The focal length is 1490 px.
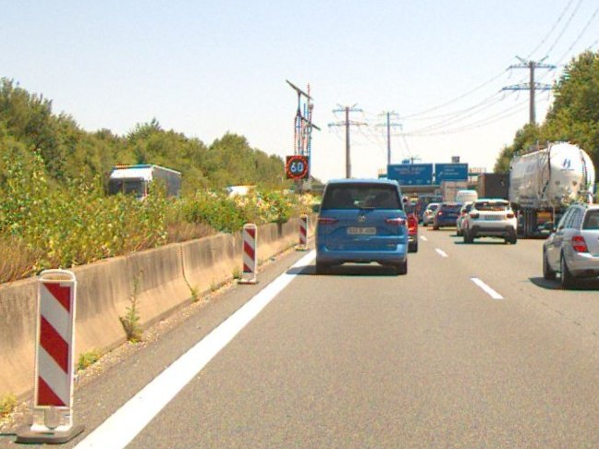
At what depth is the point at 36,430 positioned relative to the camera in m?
9.54

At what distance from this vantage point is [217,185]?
34646mm

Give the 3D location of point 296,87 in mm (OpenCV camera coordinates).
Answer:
(-141, -6532, 74638)

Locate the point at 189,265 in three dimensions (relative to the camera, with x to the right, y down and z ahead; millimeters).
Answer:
(-1643, 588, 22674)

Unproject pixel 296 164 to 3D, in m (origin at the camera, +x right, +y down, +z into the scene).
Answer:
(-0.14, -2.84, 75.17)

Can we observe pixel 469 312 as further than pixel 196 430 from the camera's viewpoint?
Yes

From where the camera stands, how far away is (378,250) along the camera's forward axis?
29.7 m

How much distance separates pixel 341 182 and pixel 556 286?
18.5 feet

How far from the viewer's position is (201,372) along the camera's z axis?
42.9ft

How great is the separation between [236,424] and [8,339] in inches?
86.0

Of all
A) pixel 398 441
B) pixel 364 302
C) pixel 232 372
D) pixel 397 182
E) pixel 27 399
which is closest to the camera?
pixel 398 441

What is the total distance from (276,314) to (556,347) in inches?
212

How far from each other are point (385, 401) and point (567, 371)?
8.38ft

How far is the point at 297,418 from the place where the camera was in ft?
34.1

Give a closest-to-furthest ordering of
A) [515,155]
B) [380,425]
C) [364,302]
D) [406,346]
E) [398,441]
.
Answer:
[398,441] → [380,425] → [406,346] → [364,302] → [515,155]

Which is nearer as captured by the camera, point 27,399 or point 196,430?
point 196,430

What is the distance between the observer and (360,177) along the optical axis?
30.2 m

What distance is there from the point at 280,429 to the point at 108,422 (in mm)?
1187

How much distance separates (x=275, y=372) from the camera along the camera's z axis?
13024 mm

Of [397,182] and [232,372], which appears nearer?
[232,372]

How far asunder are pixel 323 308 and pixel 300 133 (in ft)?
181

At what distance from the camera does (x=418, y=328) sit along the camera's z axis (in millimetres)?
17661

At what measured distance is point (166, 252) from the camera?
20.4 m
